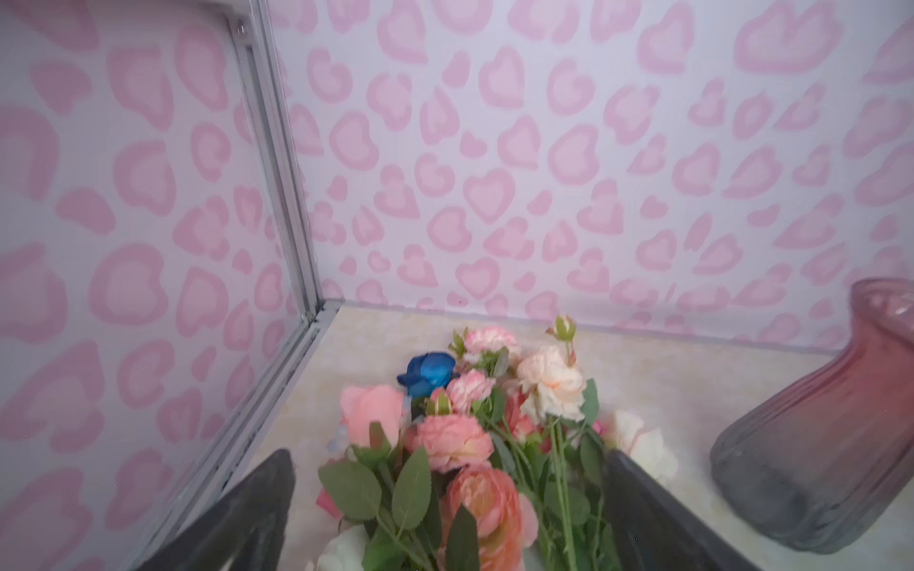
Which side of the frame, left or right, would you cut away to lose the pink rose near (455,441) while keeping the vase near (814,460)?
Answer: left
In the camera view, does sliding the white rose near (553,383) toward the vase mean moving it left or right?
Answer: right
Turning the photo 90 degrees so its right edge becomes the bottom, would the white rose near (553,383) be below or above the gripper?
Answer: below
